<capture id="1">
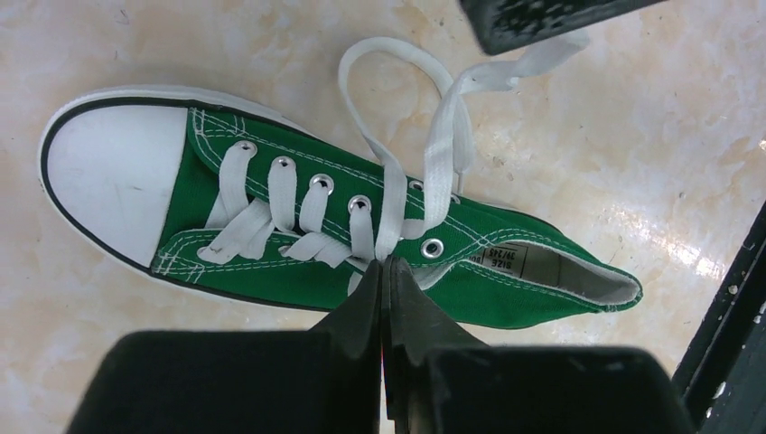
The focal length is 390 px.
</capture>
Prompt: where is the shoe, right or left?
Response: left

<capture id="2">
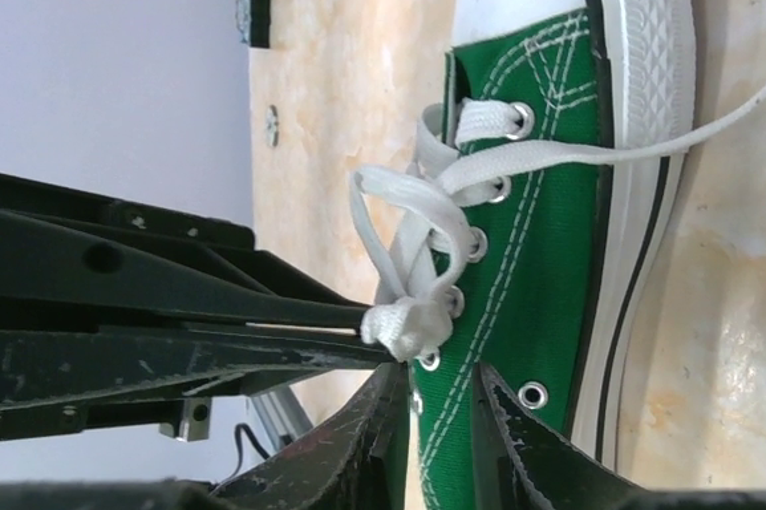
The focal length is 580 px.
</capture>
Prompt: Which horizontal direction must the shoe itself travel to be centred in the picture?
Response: left

